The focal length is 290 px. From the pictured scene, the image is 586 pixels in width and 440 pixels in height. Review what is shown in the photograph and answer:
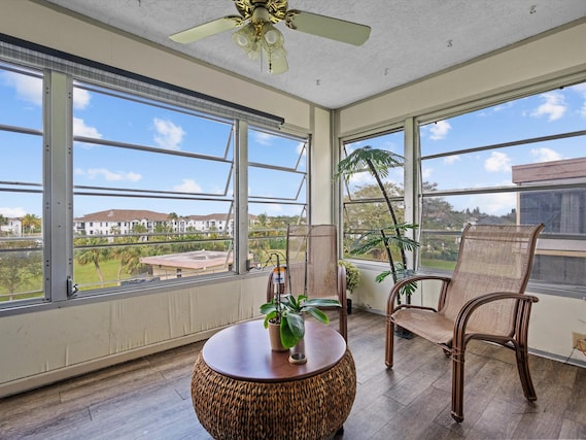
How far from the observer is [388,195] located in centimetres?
379

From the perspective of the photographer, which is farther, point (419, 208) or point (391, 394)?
point (419, 208)

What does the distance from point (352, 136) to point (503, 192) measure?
2062 millimetres

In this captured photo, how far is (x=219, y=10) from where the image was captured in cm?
232

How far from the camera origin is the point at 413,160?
348cm

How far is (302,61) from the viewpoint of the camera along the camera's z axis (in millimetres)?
3020

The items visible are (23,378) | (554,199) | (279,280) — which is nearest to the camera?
(279,280)

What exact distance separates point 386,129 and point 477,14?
5.11 ft

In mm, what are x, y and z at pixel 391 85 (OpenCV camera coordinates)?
(1230, -1676, 3553)

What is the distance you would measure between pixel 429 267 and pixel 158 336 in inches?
117

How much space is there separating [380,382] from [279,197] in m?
2.43

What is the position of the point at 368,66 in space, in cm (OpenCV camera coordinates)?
(82, -167, 312)

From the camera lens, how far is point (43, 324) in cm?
217

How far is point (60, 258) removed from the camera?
7.47 ft

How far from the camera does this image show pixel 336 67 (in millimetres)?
3144

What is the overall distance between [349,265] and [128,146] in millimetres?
2868

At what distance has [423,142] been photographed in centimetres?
345

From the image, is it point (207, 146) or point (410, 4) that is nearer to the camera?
point (410, 4)

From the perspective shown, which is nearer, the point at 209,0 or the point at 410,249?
the point at 209,0

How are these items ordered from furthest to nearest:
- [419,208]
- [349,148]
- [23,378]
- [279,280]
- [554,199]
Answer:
[349,148] → [419,208] → [554,199] → [23,378] → [279,280]

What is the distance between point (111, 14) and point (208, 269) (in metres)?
2.39

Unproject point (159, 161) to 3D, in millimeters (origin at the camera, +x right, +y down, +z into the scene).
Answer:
(-1317, -579, 2861)

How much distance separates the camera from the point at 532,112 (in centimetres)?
268
